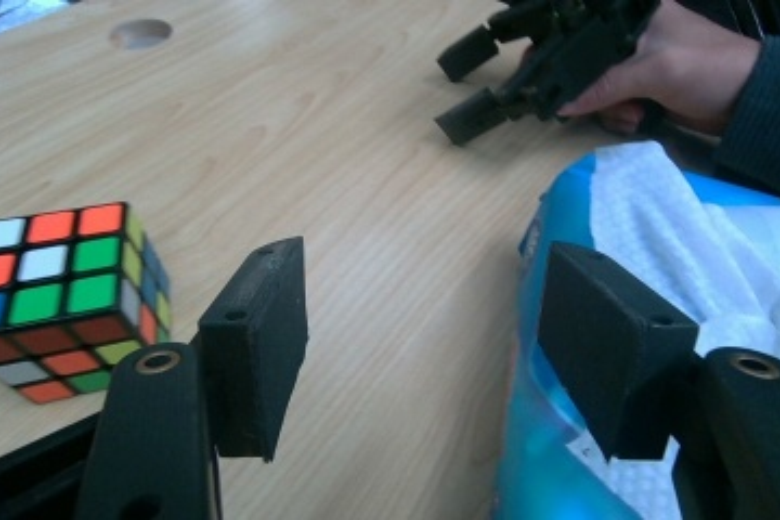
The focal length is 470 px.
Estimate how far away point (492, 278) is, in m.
0.25
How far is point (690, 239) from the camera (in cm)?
16.7
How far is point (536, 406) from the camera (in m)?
0.15
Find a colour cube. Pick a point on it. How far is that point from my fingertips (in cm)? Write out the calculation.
Where the fingertips would meet: at (421, 291), depth ≈ 11.4 cm
Colour cube: at (63, 306), depth ≈ 16.4 cm
Ahead = object depth − fingertip depth = 16.4 − 11.4 = 5.0 cm
Right of the fingertips ≈ -12.1 cm
Down from the fingertips ≈ 0.9 cm
Total distance = √(ahead² + right² + down²) = √(5.0² + (-12.1)² + 0.9²) = 13.1 cm
